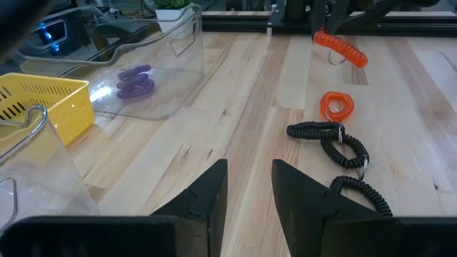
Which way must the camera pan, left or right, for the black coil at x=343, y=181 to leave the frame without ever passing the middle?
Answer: left
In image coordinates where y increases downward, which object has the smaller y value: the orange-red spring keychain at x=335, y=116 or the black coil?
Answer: the orange-red spring keychain
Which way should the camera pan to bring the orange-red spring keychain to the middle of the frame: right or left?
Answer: right
